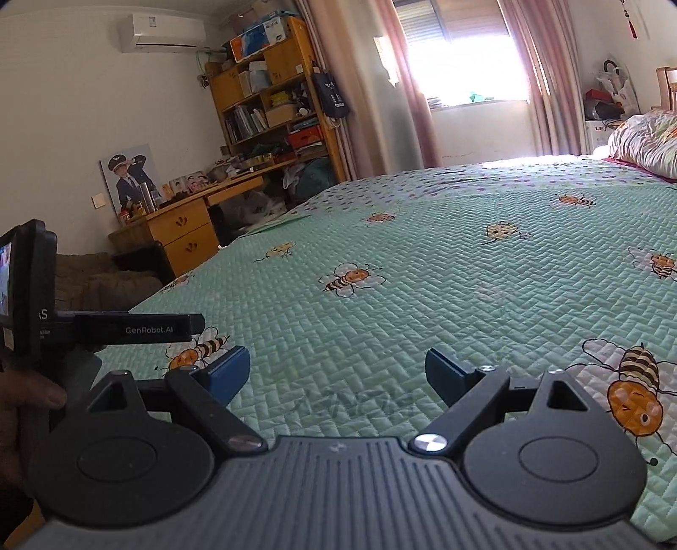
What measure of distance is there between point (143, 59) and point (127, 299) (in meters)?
1.976

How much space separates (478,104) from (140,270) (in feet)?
8.734

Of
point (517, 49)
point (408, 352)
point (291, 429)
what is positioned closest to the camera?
point (291, 429)

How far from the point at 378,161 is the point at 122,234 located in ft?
6.452

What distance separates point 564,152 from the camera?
1.884m

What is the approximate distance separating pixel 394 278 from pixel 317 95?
2142 millimetres

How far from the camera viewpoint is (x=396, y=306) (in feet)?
1.674

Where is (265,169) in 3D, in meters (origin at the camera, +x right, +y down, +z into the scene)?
(-0.546, -0.778, 2.194)

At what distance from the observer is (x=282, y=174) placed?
256.1cm

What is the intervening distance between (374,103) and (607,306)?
240.6cm

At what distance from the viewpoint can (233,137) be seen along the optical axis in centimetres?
255.3

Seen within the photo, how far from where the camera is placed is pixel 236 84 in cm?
229.3

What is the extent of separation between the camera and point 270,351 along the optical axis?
1.590ft

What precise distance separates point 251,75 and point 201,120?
0.579 metres

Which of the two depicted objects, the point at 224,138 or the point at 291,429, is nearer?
the point at 291,429

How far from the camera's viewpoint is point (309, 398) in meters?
0.369

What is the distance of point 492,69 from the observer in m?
2.302

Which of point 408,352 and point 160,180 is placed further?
point 160,180

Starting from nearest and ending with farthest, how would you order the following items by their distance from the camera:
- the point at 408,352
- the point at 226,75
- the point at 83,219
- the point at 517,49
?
the point at 408,352, the point at 83,219, the point at 517,49, the point at 226,75

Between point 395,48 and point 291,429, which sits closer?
point 291,429

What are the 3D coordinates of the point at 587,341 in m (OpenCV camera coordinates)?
(0.311, 0.082, 0.302)

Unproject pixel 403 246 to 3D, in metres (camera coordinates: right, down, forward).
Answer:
(0.151, -0.069, 0.747)

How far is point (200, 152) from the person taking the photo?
7.587 feet
